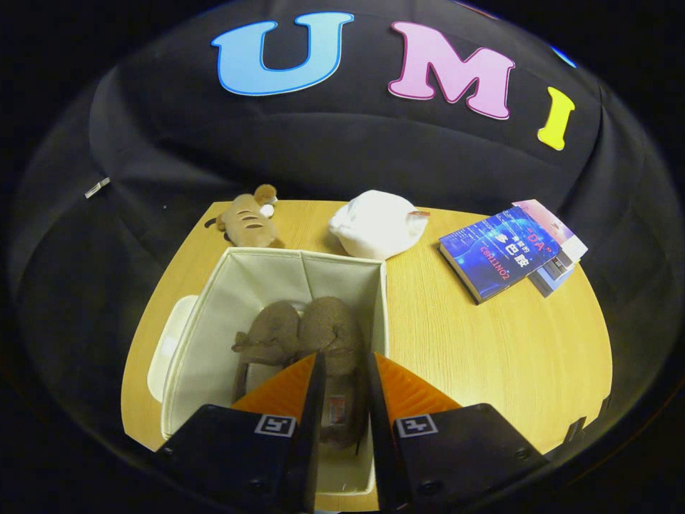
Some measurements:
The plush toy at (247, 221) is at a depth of 0.460 meters.
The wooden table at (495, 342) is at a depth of 0.328 meters.
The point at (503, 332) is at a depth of 0.339 meters.
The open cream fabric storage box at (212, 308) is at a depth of 0.227 meters.
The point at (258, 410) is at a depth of 0.074 meters.
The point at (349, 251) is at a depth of 0.443 meters.
